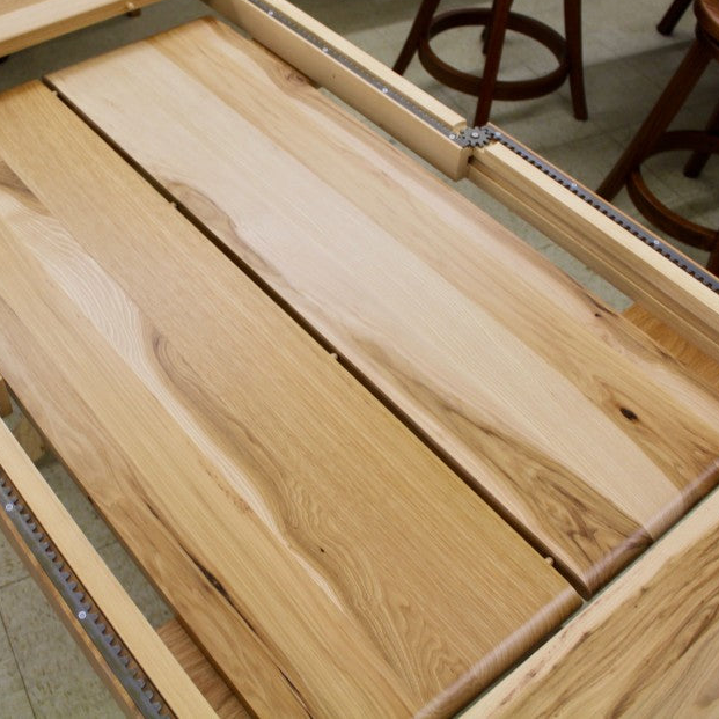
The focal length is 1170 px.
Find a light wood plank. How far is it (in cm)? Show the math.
Pixel: (423, 300)
Endpoints: (120, 50), (683, 507)
Size in pixels = sqrt((683 - 120)^2 + (507 - 50)^2) = 725 px
Real size: about 97.2 cm
Distance from the camera = focal length * real size / size in pixels = 1170 * 97.2 / 725 = 156.9 cm
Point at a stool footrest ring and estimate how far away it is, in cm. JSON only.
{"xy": [698, 229], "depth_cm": 246.5}
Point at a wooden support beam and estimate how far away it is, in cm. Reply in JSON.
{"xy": [653, 281], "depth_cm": 156.0}
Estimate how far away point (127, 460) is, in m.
1.423
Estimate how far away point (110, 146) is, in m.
1.781
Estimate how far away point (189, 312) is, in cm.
156.2
